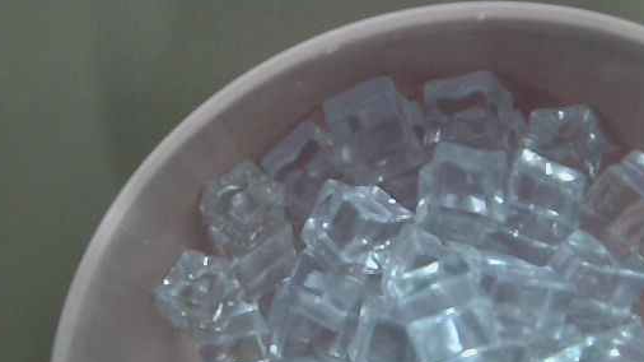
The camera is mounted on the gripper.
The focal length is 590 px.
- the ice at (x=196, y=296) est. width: 2 centimeters.
